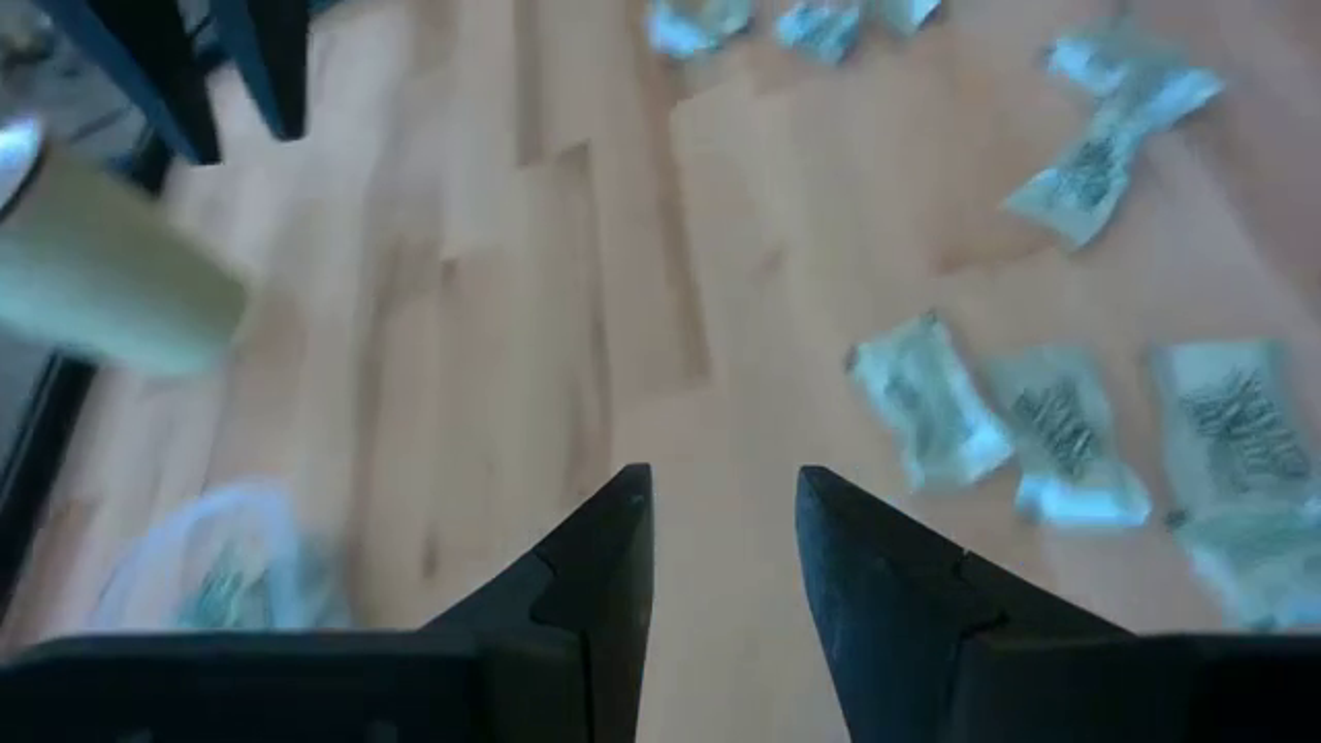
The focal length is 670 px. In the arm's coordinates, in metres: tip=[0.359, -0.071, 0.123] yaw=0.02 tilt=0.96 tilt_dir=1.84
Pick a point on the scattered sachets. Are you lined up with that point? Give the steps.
Scattered sachets: pixel (1053, 413)
Spot straight below the gripper: (829, 636)
Gap right in the picture ~ 0.076 m
Gap up in the picture ~ 0.056 m
Picture right, in the arm's axes = (cos(yaw), sin(yaw)) = (cos(0.02), sin(0.02)) = (1.000, 0.020)
Picture up, in the arm's axes = (-sin(yaw), cos(yaw)) = (-0.020, 1.000)
Move = gap right * picture right + gap up * picture up = 0.076 * (1.000, 0.020) + 0.056 * (-0.020, 1.000) = (0.075, 0.058) m
Goal = tip + move = (0.359, -0.071) + (0.075, 0.058) = (0.434, -0.013) m
Distance to move = sqrt(0.075**2 + 0.058**2) = 0.095 m
Lined up (within 0.02 m)? 0.095 >= 0.02, so no
